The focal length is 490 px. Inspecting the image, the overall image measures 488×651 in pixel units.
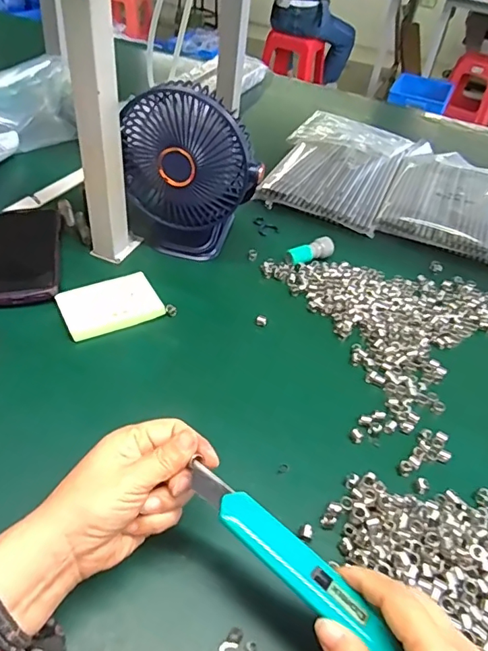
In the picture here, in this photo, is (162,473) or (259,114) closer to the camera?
(162,473)

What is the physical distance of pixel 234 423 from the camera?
0.431 meters

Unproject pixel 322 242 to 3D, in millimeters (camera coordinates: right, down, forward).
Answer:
(99, -104, 620)

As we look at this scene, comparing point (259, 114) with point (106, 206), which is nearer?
point (106, 206)

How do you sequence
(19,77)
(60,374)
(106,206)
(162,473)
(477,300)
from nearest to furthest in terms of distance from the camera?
(162,473)
(60,374)
(106,206)
(477,300)
(19,77)

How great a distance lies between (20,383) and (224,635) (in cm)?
27.1

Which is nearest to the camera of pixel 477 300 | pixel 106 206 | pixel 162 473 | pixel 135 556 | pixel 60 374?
pixel 162 473

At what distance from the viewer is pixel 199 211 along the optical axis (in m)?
0.558

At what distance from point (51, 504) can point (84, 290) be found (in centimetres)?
27.9

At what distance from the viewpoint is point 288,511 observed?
0.367 meters

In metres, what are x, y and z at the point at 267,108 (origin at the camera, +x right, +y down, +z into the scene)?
(0.055, -0.503, 1.142)

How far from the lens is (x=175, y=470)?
0.297m

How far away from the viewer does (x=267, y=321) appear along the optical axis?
53.0 centimetres

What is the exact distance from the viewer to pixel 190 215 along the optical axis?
558 millimetres

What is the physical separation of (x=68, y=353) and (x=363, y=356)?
0.289m

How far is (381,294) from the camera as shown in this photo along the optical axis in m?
0.579

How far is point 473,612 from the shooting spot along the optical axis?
326 millimetres

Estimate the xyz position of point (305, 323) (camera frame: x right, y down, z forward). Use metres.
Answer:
(0.066, -0.003, 0.537)

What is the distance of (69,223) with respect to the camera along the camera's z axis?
1.993ft

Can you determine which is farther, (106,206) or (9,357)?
(106,206)

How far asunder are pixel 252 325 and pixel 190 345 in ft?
0.236

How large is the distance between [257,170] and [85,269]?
21.9 cm

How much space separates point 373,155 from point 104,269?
509 mm
